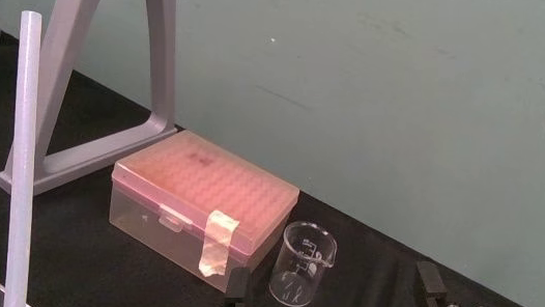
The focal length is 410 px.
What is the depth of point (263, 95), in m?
0.72
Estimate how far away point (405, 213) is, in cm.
69.0
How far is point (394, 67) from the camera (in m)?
0.63
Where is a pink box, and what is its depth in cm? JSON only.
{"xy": [168, 187], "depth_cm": 28.5}
